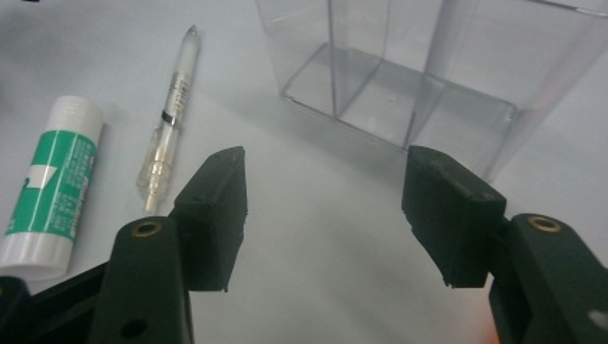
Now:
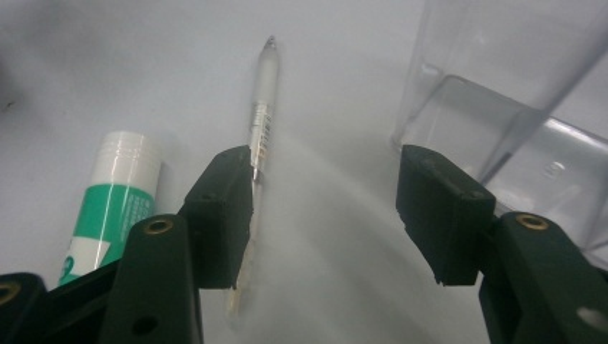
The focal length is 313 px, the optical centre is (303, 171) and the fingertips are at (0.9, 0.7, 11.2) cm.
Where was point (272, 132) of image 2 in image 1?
[190, 94]
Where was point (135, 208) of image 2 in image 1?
[78, 147]
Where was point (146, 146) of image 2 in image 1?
[91, 108]
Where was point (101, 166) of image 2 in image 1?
[53, 121]
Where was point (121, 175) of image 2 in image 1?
[69, 126]
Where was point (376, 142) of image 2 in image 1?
[271, 95]
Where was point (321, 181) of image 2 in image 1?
[229, 126]
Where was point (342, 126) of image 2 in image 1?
[243, 86]
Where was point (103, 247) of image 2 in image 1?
[50, 170]
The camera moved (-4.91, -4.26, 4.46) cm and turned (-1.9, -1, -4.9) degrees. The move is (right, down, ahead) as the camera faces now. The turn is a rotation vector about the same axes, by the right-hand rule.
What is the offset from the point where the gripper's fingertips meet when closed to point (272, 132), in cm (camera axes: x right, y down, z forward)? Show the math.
Same point in image 1: (190, 94)
Lens distortion: small
Corrected for the turn = (190, 94) rotated by (1.9, 1, 4.9) degrees = (203, 74)
Disparity in x = 203 − 272 = -69 px
Pixels from centre = 203 − 303 = -100 px
Depth = (focal length × move right − pixels from centre × move ahead) / disparity = (313 × (-4.91) − (-100) × 4.46) / (-69) = (-1536.83 − (-446)) / (-69) = -1090.83 / (-69) = 15.8 cm
Right of the camera = (x − centre x) × depth / focal length = (272 − 303) × 15.8 / 313 = -1.6 cm
Down from the camera = (y − centre y) × depth / focal length = (132 − 171) × 15.8 / 313 = -2.0 cm
Offset = (right, down, depth) − fingertips = (-1.6, -2.0, 15.8) − (0.9, 0.7, 11.2) = (-2.5, -2.7, 4.6) cm
Between the fingers? no
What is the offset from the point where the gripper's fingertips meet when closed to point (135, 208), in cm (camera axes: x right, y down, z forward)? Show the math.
Same point in image 1: (78, 147)
Lens distortion: small
Corrected for the turn = (78, 147) rotated by (1.9, 1, 4.9) degrees = (89, 118)
Disparity in y = 118 − 208 = -90 px
Pixels from centre = 118 − 171 = -53 px
Depth = (focal length × move down − pixels from centre × move ahead) / disparity = (313 × (-4.26) − (-53) × 4.46) / (-90) = (-1333.38 − (-236.38)) / (-90) = -1097 / (-90) = 12.2 cm
Right of the camera = (x − centre x) × depth / focal length = (135 − 303) × 12.2 / 313 = -6.5 cm
Down from the camera = (y − centre y) × depth / focal length = (208 − 171) × 12.2 / 313 = 1.4 cm
Offset = (right, down, depth) − fingertips = (-6.5, 1.4, 12.2) − (0.9, 0.7, 11.2) = (-7.4, 0.7, 1.0) cm
Between the fingers? no
